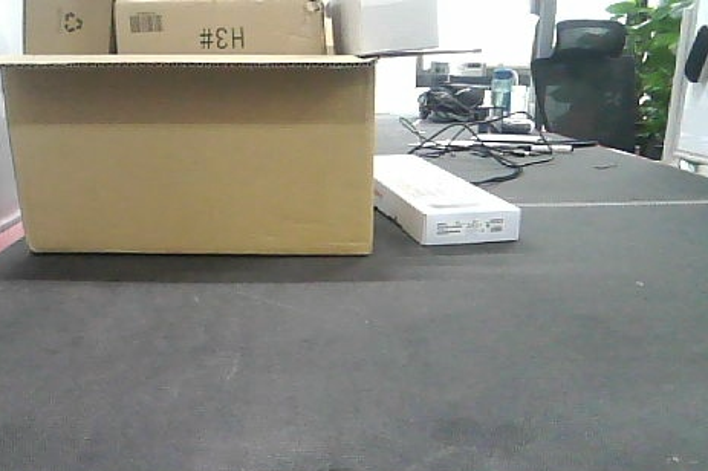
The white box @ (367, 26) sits 0.819 meters from the camera.
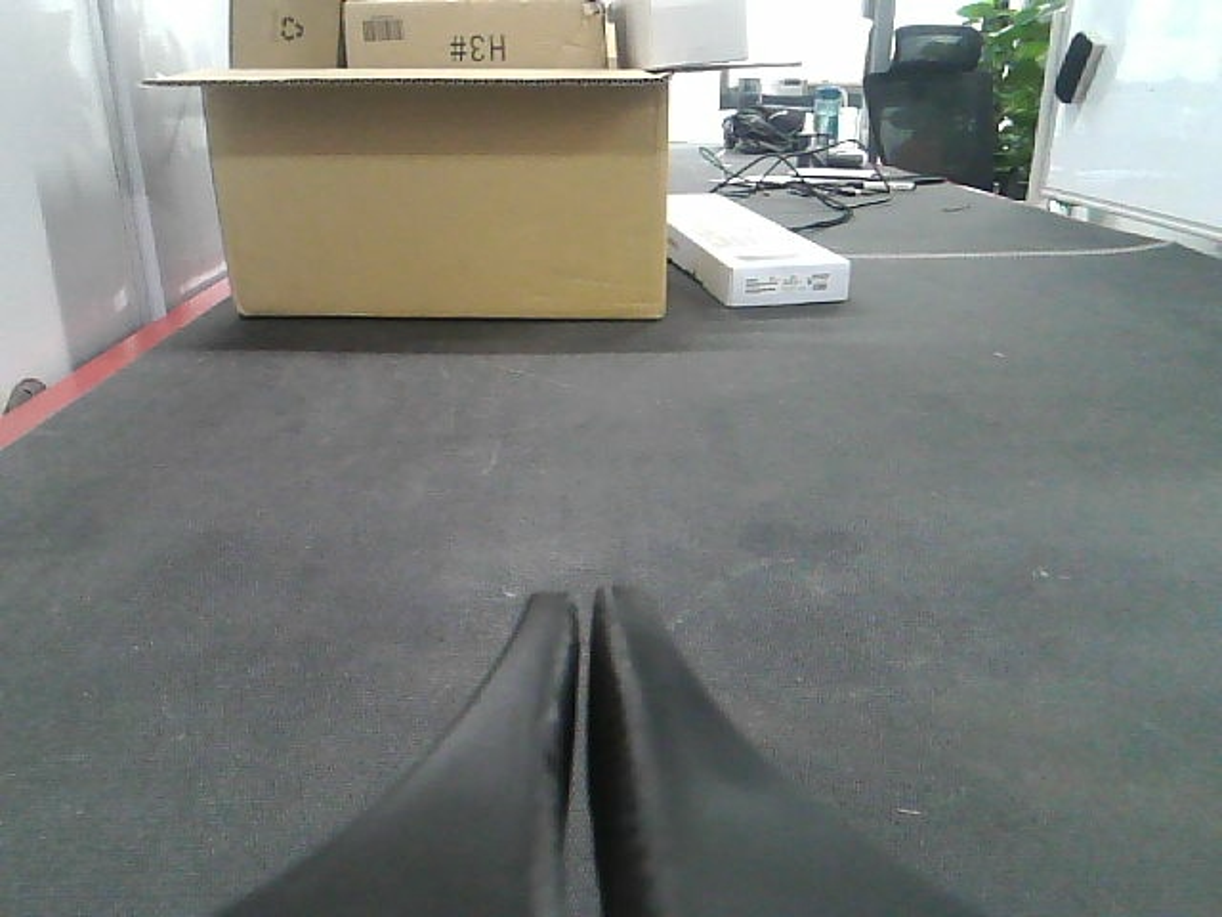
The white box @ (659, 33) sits 0.819 meters from the camera.
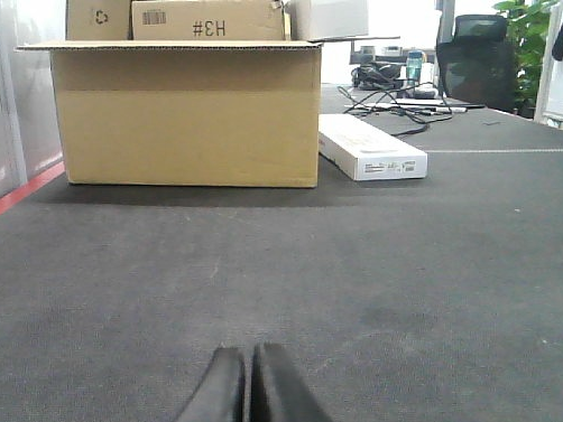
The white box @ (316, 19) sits 0.817 meters from the camera.
